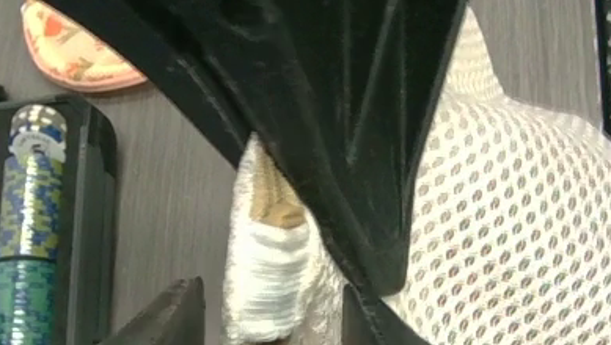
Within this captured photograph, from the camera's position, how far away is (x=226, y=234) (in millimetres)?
456

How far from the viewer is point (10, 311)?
39.4 centimetres

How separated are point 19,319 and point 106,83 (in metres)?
0.19

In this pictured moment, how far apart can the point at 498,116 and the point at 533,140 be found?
1.1 cm

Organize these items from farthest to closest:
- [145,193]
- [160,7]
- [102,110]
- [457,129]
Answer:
[102,110], [145,193], [457,129], [160,7]

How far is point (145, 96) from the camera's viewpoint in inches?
20.04

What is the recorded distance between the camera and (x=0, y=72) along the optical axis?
547 mm

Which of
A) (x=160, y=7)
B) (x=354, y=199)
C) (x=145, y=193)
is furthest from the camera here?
(x=145, y=193)

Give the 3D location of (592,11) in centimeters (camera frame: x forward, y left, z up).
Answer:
(45.7, -18.8, 10.5)

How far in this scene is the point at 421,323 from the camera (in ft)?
0.53

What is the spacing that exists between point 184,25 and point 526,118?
0.10 metres

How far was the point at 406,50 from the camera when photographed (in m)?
0.16

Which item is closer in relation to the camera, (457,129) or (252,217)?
(252,217)

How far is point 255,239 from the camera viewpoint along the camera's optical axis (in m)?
0.14

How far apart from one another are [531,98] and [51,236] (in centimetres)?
31.8

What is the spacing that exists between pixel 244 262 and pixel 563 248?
8.5 centimetres

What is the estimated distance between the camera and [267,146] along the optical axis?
13.7 cm

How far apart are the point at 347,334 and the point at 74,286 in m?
0.34

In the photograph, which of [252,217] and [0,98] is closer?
[252,217]

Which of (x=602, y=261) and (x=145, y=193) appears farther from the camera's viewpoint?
(x=145, y=193)

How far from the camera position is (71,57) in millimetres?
508

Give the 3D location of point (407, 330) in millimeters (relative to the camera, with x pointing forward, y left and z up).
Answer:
(110, -17, -26)

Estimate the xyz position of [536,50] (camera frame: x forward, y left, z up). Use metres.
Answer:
(0.456, -0.151, 0.079)
